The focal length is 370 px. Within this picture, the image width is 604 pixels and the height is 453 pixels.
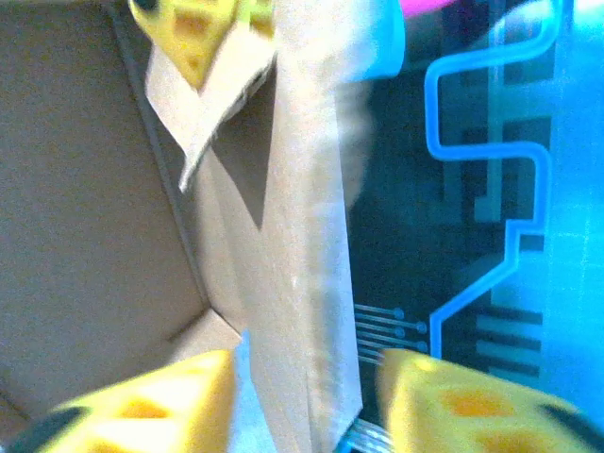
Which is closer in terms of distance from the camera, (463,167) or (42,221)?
(42,221)

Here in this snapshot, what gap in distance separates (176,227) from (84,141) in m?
0.11

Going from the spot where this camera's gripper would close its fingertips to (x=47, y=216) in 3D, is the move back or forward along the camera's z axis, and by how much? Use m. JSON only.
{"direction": "forward", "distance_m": 0.172}

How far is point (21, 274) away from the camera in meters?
0.24

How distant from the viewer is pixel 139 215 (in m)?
0.33

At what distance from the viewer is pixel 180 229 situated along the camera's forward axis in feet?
1.20

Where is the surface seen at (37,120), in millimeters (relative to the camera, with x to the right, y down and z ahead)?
(-189, -78, 260)

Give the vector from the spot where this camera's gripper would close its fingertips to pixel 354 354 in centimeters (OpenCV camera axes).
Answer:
(9.5, 19.9, 60.2)

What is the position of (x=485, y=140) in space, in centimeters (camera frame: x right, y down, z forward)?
(24.1, -11.9, 48.6)

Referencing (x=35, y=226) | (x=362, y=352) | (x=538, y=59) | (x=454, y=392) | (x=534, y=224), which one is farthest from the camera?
(x=362, y=352)

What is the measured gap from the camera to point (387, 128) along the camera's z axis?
554 mm

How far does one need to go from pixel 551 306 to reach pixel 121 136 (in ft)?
1.83

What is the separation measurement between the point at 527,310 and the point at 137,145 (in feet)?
1.75

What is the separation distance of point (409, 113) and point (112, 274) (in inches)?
17.13

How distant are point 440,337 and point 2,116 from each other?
2.006 feet

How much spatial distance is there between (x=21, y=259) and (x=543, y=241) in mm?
557

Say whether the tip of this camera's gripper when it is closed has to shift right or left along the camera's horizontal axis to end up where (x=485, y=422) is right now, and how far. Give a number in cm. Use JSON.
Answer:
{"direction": "right", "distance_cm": 2.9}

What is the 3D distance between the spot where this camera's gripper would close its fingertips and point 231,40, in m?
0.10

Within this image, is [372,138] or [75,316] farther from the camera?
[372,138]

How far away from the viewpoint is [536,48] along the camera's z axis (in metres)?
0.43

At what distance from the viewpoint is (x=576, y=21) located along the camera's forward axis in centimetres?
40.4

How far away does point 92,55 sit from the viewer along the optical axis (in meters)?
0.29

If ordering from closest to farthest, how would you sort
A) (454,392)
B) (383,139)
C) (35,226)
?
(454,392) → (35,226) → (383,139)

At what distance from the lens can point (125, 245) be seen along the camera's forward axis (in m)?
0.32

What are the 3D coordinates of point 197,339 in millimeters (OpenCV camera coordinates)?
(-111, 115, 387)

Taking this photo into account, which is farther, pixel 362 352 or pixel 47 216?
pixel 362 352

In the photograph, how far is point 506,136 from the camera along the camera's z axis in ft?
1.55
